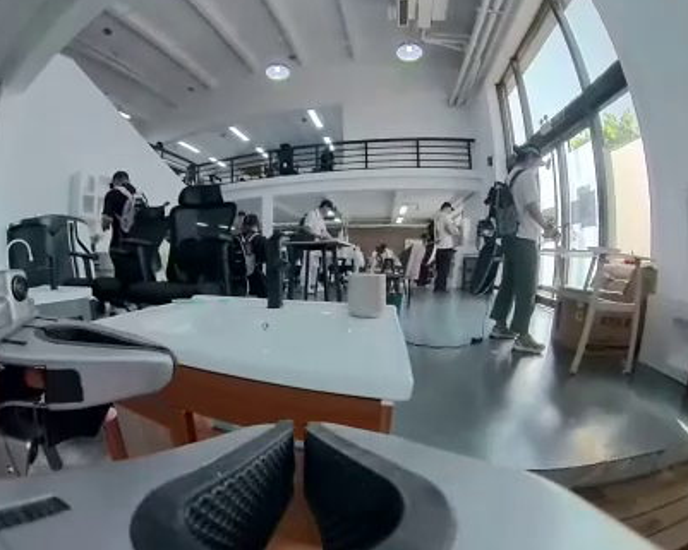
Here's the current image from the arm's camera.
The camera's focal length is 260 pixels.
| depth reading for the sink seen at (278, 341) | 0.40 m |
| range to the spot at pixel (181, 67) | 5.39 m |
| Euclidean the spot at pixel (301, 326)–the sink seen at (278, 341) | 0.10 m |
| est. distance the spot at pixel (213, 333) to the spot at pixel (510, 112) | 7.23 m |
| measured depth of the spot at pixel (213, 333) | 0.42 m |
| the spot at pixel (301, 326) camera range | 0.50 m |
